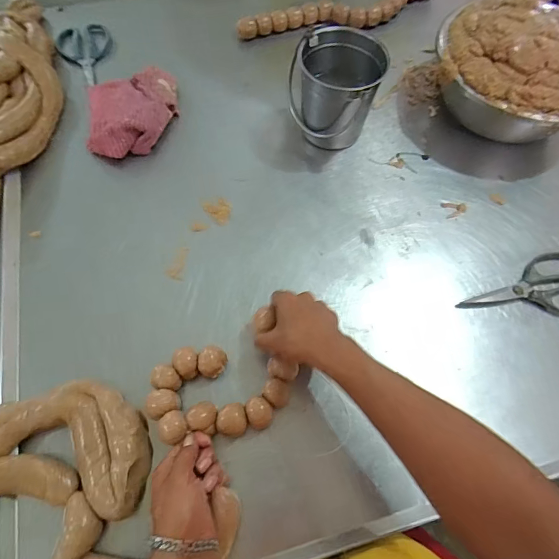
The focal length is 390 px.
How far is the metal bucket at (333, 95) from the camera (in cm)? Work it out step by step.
Endpoints: (339, 25), (339, 150)
Real size ≈ 20.2 cm
Size in pixels = 150 - 25 = 125 px
Depth = focal length * real size / size in pixels = 390 * 20.2 / 125 = 63.0 cm
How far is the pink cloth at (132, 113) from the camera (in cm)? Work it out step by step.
Endpoints: (145, 69), (145, 155)
Real size ≈ 14.7 cm
Size in pixels = 155 - 69 = 86 px
Depth = focal length * real size / size in pixels = 390 * 14.7 / 86 = 66.7 cm
